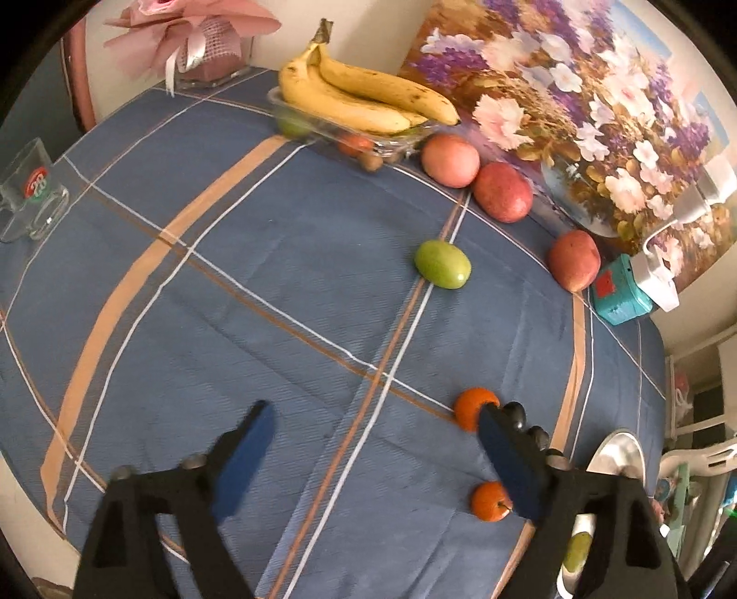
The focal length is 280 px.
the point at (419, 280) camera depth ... 0.248 m
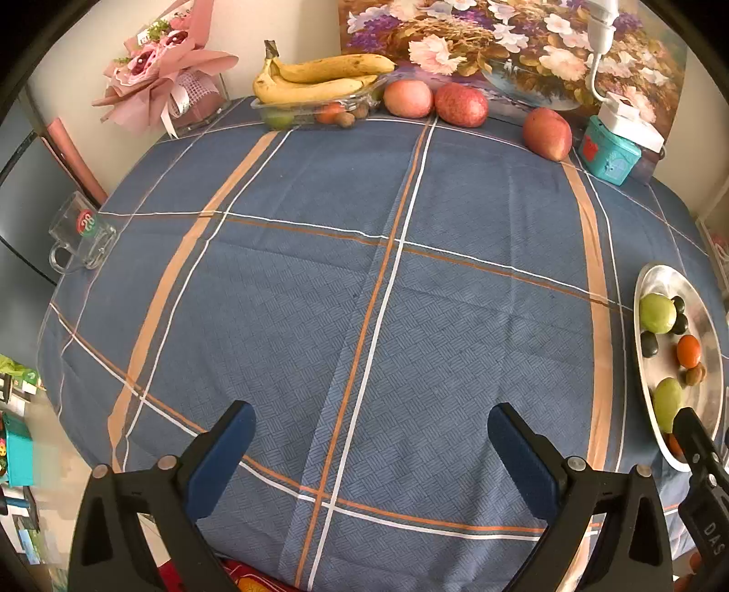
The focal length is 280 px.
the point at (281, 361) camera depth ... 0.200 m
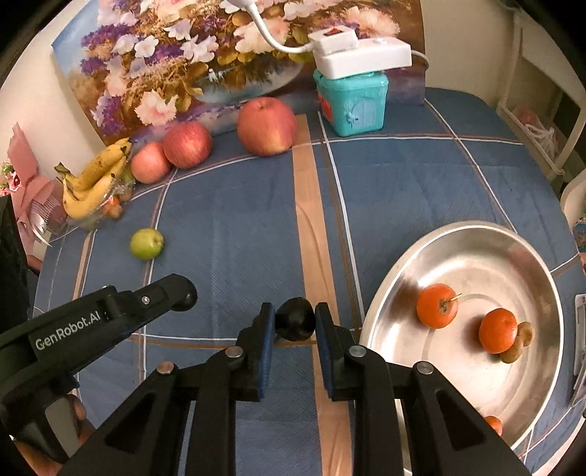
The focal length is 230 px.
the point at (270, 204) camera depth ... 0.229 m
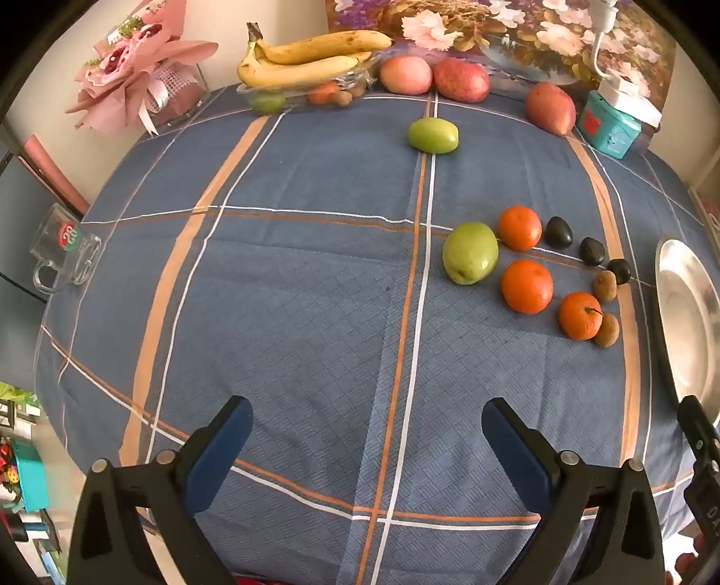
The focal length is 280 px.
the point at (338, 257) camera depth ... 0.204 m
